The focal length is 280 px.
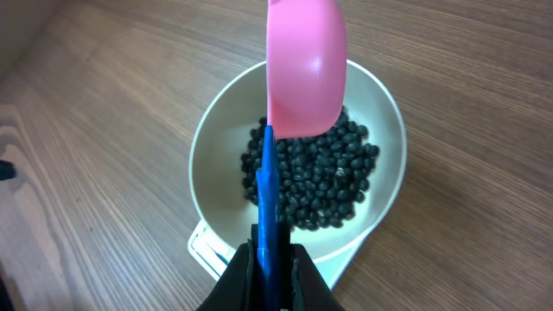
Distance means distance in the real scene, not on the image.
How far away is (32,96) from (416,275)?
2.470 feet

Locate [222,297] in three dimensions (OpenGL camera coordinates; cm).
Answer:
(-1.1, -3.1, -6.0)

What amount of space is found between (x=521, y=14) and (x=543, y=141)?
5.31 inches

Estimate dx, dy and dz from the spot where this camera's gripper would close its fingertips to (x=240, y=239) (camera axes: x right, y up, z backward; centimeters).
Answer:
(-2.5, -3.1, -12.3)

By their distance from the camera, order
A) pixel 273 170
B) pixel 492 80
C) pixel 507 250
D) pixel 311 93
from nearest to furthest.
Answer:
1. pixel 273 170
2. pixel 311 93
3. pixel 507 250
4. pixel 492 80

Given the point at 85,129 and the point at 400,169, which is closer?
the point at 400,169

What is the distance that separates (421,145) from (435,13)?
15.8 centimetres

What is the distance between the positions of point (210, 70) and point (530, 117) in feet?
1.22

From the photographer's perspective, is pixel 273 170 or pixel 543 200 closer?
pixel 273 170

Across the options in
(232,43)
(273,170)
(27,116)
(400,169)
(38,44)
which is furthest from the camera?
(38,44)

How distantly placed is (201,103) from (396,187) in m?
0.30

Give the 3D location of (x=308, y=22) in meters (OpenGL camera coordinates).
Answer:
(0.014, 0.055, -0.115)

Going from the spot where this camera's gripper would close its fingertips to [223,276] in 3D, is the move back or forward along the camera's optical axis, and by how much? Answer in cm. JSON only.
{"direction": "back", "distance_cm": 2.5}

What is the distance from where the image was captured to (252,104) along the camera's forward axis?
272mm

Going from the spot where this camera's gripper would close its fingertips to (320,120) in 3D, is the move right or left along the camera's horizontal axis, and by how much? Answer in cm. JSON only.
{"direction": "right", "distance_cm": 2.2}

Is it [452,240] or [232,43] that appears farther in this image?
[232,43]

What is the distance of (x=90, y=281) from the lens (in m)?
0.37

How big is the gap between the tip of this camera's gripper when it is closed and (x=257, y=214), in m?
0.17

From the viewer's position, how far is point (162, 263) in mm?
339

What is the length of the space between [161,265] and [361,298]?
23.3 centimetres

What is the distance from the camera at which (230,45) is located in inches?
16.26

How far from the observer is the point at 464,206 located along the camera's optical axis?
0.24 meters

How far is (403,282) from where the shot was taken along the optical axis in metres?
0.24

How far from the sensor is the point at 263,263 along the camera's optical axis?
0.260 feet

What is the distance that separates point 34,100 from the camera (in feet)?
1.88

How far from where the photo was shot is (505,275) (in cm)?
22.0

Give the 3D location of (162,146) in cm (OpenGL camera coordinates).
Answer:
(-15.8, 1.2, -39.8)
